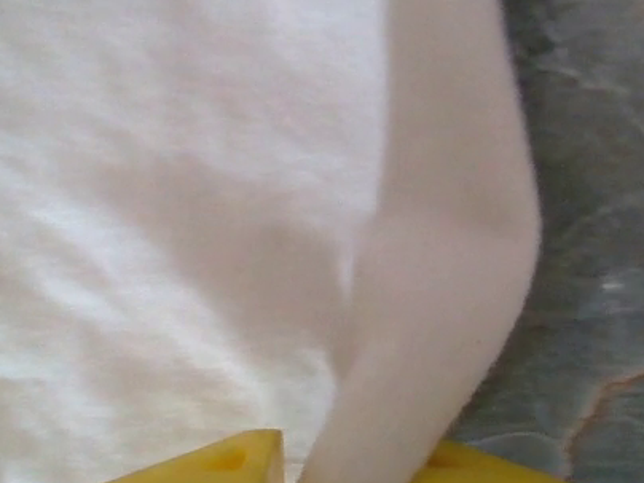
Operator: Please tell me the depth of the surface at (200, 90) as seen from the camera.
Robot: 9.3 centimetres
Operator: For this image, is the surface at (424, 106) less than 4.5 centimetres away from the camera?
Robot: no
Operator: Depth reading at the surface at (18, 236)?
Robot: 10.7 centimetres
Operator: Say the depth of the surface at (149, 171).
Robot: 9.9 centimetres
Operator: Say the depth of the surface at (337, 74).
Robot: 8.8 centimetres
